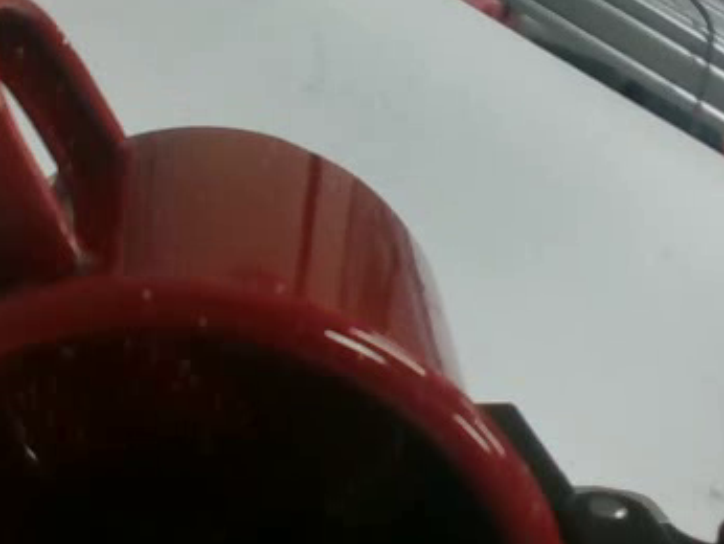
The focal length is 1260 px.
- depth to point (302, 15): 74 cm
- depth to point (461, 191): 70 cm
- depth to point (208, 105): 67 cm
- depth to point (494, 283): 66 cm
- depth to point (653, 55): 96 cm
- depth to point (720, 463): 64 cm
